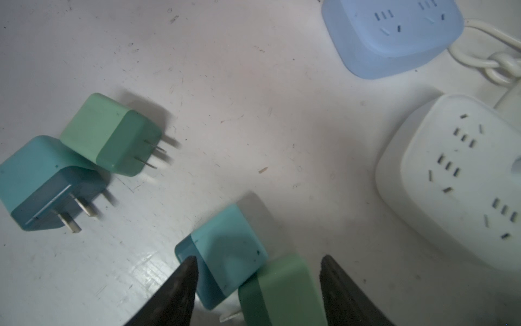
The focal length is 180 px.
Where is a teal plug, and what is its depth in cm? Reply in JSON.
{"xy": [225, 248], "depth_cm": 11.2}
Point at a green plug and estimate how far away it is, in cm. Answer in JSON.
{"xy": [284, 284], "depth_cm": 10.9}
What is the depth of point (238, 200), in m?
0.140
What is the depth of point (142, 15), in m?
0.170
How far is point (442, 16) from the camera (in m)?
0.151
